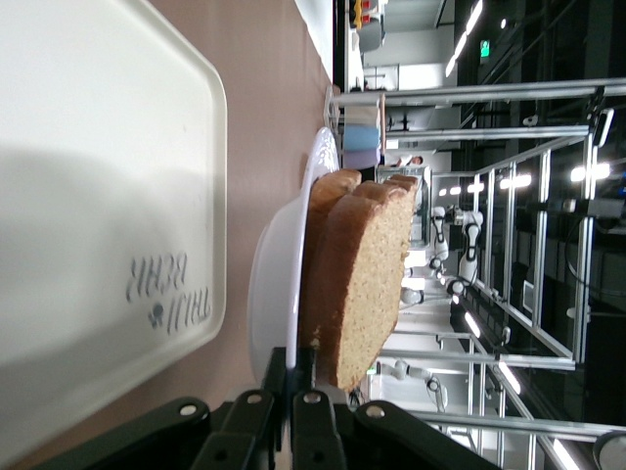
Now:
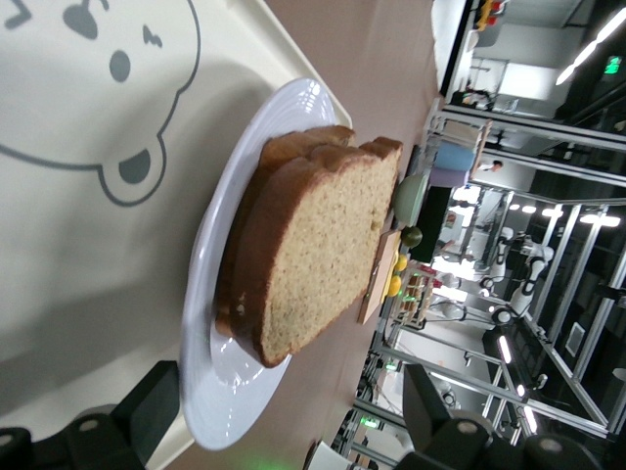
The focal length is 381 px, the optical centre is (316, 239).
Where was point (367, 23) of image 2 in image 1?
out of view
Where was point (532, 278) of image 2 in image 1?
[471, 244]
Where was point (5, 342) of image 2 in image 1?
out of view
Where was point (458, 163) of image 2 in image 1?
[366, 141]
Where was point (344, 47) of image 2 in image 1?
out of view
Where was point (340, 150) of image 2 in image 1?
moved
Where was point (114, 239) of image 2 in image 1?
out of view
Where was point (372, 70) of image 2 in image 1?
[228, 27]
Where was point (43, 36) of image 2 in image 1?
out of view
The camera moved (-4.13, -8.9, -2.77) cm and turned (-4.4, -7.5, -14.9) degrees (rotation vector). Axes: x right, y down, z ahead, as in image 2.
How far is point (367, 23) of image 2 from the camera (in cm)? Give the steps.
Same point in image 1: out of view, so can't triangulate
Estimated depth ≈ 38.5 cm
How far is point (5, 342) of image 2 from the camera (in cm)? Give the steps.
Same point in image 1: out of view, so can't triangulate
Estimated depth ≈ 12.7 cm
